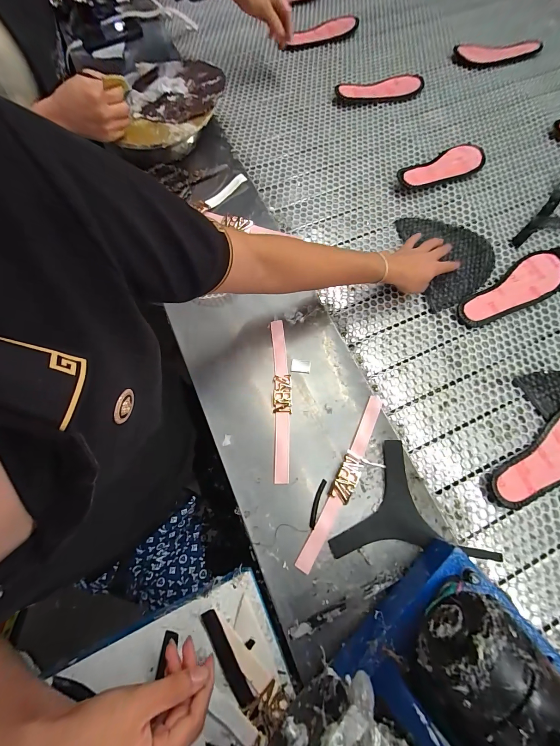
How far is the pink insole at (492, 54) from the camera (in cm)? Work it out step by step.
Opposite edges: (452, 55), (541, 50)
True span ≈ 23.0 cm
Span in the image = √((541 − 452)² + (55 − 50)²) = 89 px
Focal length ≈ 290 px
Distance = focal length × true span ÷ span in the image = 290 × 23.0 ÷ 89 = 74.9 cm
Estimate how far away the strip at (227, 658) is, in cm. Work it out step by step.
Opposite edges: (205, 612), (248, 705)
True span ≈ 12.3 cm
Span in the image = √((248 − 205)² + (705 − 612)²) = 102 px
Distance = focal length × true span ÷ span in the image = 290 × 12.3 ÷ 102 = 35.0 cm
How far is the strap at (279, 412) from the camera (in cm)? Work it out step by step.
Opposite edges: (280, 319), (283, 484)
True span ≈ 25.7 cm
Span in the image = √((283 − 280)² + (484 − 319)²) = 165 px
Distance = focal length × true span ÷ span in the image = 290 × 25.7 ÷ 165 = 45.2 cm
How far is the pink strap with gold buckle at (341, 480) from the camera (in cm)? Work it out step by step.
Opposite edges: (381, 401), (303, 573)
True span ≈ 26.5 cm
Span in the image = √((381 − 303)² + (573 − 401)²) = 189 px
Distance = focal length × true span ÷ span in the image = 290 × 26.5 ÷ 189 = 40.7 cm
